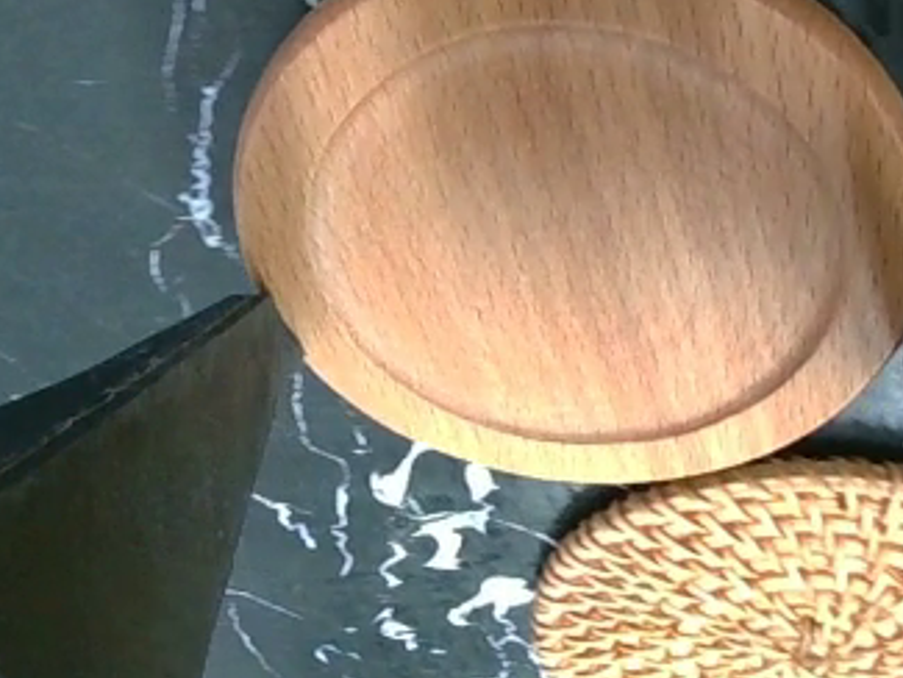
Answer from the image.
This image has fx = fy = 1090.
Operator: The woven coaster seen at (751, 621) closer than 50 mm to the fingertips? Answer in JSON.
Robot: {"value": false}
